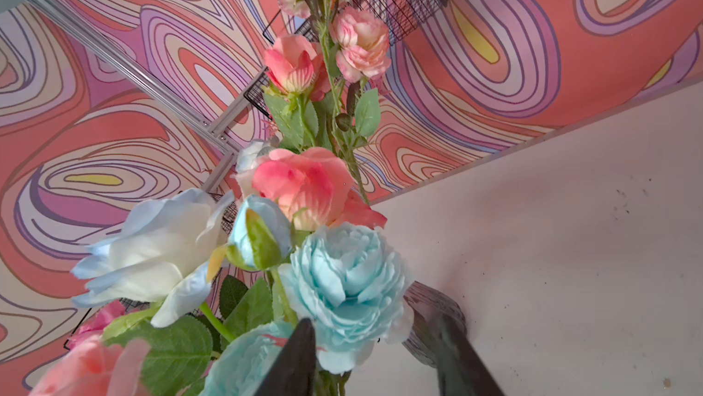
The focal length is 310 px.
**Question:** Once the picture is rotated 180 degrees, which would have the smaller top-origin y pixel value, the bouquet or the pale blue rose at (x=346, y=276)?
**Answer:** the bouquet

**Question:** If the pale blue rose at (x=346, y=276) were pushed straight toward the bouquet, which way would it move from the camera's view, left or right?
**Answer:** left

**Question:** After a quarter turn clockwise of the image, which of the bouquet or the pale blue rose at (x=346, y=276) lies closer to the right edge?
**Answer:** the pale blue rose

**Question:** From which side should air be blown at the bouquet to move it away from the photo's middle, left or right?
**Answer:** right

